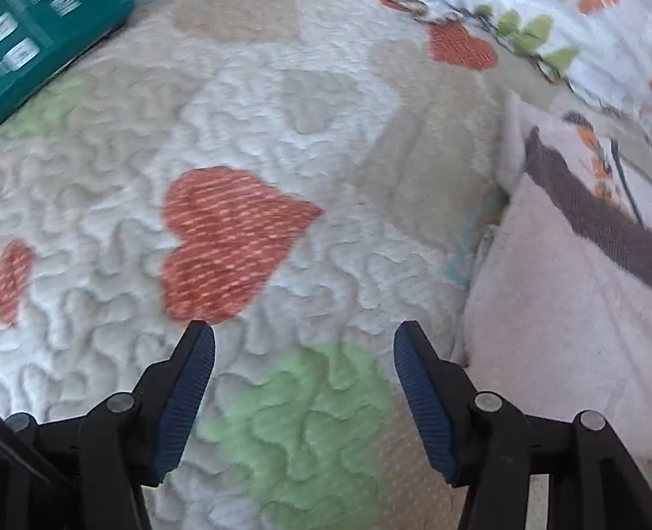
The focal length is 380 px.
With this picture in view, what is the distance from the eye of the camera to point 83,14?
18.7 cm

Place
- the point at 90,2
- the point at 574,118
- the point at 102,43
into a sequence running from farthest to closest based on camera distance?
1. the point at 574,118
2. the point at 102,43
3. the point at 90,2

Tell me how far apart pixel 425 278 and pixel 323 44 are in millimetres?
206

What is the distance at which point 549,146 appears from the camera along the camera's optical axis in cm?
29.1

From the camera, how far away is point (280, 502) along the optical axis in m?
0.14

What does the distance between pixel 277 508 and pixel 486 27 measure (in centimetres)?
47.9

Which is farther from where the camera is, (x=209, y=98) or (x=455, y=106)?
(x=455, y=106)

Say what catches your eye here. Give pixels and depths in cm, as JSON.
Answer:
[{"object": "quilted heart-patterned bedspread", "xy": [249, 163], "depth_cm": 21.2}, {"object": "folded pale pink garment", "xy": [609, 357], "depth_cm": 20.0}]

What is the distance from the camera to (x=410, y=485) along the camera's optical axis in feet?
0.51

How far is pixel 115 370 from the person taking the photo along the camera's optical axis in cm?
14.8

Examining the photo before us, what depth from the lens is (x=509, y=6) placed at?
1.024ft

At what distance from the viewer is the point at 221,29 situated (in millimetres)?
251

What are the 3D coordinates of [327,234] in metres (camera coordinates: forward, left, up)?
(0.200, -0.001, 0.016)

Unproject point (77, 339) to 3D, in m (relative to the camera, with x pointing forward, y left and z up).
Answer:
(0.148, 0.117, -0.038)

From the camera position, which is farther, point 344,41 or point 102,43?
point 344,41

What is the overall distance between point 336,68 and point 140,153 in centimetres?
16.3

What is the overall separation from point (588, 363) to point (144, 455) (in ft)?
0.81

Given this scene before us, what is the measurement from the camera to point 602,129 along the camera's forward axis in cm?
32.9
